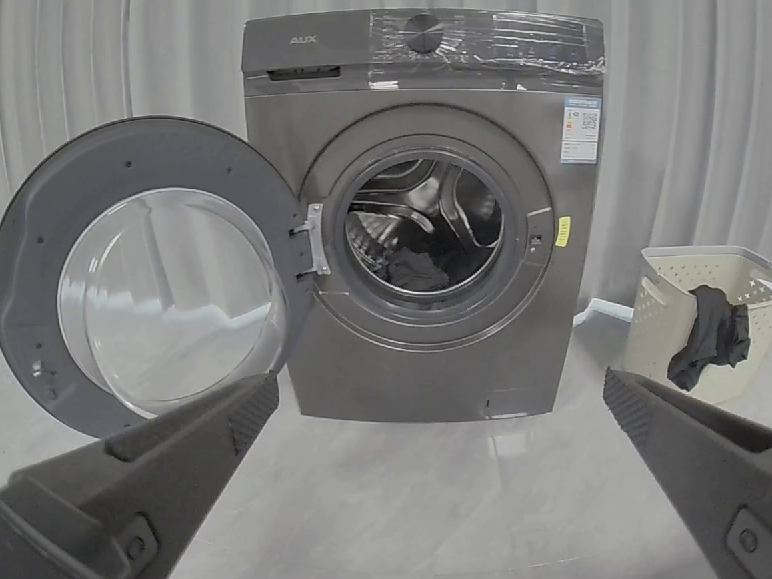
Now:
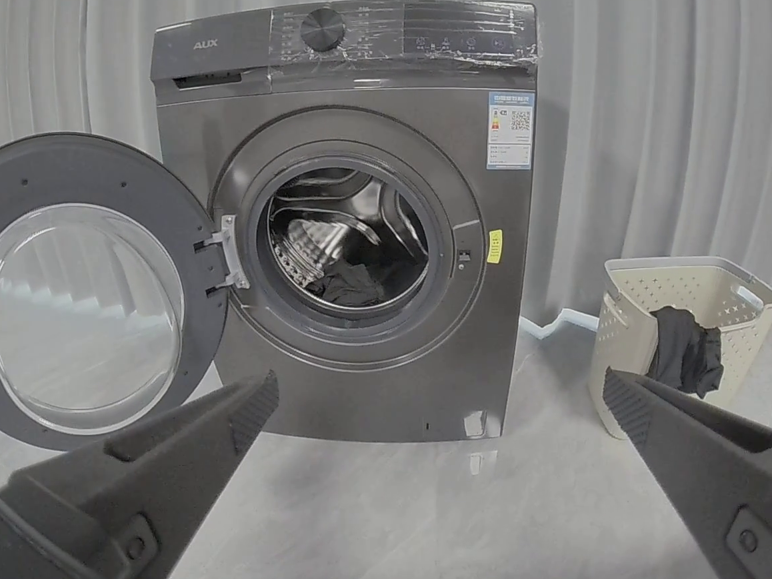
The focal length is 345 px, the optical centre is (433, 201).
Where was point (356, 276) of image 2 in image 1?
[421, 263]
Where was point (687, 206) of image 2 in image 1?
[707, 201]
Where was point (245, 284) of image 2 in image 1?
[326, 271]
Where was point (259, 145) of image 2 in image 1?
[352, 137]
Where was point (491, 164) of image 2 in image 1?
[563, 158]
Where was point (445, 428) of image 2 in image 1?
[503, 405]
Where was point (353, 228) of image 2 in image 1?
[407, 219]
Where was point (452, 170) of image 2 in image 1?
[530, 163]
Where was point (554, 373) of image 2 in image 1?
[590, 356]
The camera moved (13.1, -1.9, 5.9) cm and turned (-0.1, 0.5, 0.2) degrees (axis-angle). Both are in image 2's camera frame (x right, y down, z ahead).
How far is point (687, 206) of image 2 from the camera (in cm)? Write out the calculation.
Match in image 1: (707, 201)
Lens distortion: too large to triangulate
Depth by eye: about 95.5 cm
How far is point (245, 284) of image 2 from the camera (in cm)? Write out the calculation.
Match in image 1: (326, 271)
Lens distortion: too large to triangulate
Depth by eye: about 55.6 cm
